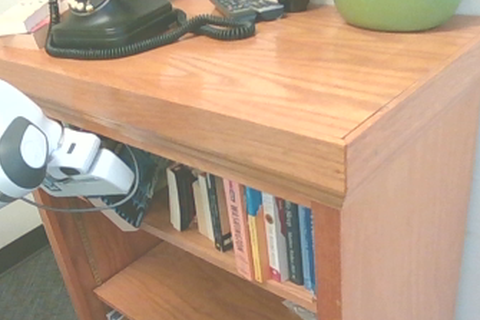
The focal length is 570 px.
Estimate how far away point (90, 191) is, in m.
0.934
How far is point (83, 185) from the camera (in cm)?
92.3
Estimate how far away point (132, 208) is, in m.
1.007
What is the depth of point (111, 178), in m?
0.866
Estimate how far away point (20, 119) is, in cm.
78.4
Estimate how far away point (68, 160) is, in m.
0.851
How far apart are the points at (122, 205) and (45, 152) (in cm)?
21.9
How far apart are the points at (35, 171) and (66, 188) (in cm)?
19.3
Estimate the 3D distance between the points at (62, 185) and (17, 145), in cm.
20.8
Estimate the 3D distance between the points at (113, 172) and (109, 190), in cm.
4.3
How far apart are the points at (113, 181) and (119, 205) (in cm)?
11.3
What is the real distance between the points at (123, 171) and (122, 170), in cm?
0.4
